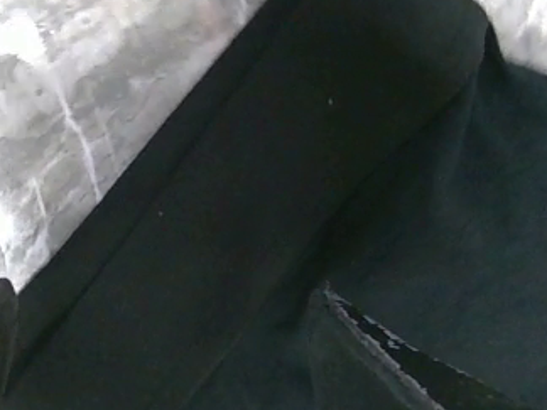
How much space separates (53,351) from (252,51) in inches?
3.46

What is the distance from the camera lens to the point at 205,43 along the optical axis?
0.150 m

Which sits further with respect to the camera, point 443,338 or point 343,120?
point 443,338

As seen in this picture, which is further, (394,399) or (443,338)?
(443,338)

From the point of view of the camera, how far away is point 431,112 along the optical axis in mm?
162

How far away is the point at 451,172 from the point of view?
166mm

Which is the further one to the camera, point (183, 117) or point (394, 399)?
point (183, 117)

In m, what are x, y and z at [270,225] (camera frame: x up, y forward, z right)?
(-0.005, 0.161, -0.001)

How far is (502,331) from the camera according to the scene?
0.183 metres

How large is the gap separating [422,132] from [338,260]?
0.037 metres

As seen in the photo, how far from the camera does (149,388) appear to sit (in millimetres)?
167

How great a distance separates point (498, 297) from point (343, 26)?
0.269 feet

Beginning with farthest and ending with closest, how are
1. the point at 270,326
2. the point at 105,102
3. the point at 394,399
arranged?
the point at 270,326 > the point at 105,102 > the point at 394,399

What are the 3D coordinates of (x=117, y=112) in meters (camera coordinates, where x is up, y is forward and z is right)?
(0.021, 0.150, -0.036)

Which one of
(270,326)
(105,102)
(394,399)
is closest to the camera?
(394,399)

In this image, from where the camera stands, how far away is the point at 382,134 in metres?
0.161

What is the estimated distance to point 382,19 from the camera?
0.153 meters

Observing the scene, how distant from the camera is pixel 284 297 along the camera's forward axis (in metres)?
0.168

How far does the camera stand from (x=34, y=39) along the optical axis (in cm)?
14.1

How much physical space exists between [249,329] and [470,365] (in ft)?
0.202

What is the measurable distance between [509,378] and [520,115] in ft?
0.235

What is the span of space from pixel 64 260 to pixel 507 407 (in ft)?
0.348

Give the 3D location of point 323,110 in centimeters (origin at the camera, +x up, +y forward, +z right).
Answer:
(2.2, 15.7, 1.1)
